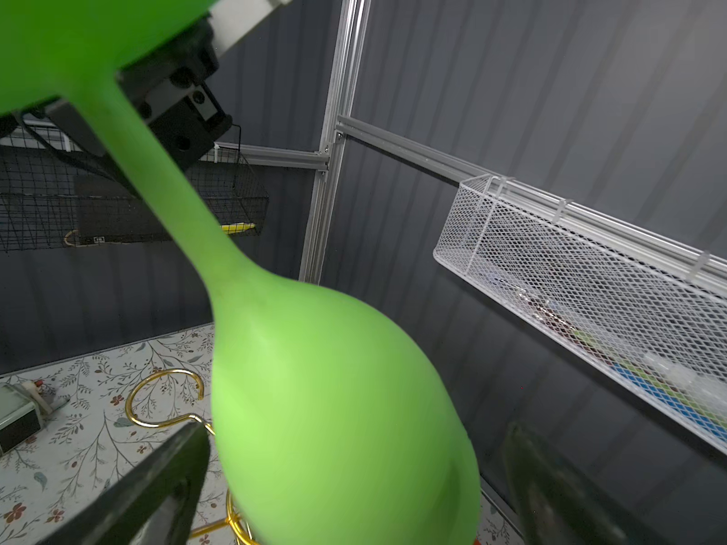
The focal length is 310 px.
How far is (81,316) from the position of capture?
59.4cm

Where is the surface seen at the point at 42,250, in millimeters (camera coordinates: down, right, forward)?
(-35, -547, 509)

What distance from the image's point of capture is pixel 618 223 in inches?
14.82

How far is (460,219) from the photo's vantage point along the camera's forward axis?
410 mm

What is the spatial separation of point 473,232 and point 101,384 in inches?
26.32

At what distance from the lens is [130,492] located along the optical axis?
6.7cm

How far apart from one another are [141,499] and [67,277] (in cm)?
69.1

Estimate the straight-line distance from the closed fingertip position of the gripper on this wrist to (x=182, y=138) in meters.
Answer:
0.16

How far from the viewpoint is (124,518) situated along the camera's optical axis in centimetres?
6.3

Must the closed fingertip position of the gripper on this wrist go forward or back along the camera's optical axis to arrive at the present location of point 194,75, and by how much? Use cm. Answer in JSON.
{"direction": "forward", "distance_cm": 3.4}

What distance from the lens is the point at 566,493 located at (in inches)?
2.76

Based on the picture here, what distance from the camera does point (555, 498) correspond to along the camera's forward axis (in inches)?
2.93

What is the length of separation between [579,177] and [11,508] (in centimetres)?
83.4

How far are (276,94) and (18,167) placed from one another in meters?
0.43

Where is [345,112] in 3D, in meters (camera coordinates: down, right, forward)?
(-0.356, -0.045, 0.718)

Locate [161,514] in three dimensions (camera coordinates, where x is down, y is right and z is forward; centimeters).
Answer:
(5.8, -5.2, 7.8)

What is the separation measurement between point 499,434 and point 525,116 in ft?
1.64

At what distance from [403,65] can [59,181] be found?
624 mm

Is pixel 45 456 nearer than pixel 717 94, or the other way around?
pixel 717 94

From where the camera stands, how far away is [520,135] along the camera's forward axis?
1.500ft

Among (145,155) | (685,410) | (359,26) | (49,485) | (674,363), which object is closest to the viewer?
(145,155)

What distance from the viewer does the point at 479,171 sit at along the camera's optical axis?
0.49 m

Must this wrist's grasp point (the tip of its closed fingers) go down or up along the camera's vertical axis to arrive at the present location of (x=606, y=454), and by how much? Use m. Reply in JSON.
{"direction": "down", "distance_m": 0.191}

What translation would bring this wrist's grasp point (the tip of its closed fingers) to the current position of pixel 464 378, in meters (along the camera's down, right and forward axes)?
(0.143, 0.197, 0.503)

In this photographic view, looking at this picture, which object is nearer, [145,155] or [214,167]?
[145,155]

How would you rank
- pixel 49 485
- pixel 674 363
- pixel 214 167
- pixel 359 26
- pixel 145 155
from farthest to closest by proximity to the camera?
1. pixel 359 26
2. pixel 214 167
3. pixel 49 485
4. pixel 674 363
5. pixel 145 155
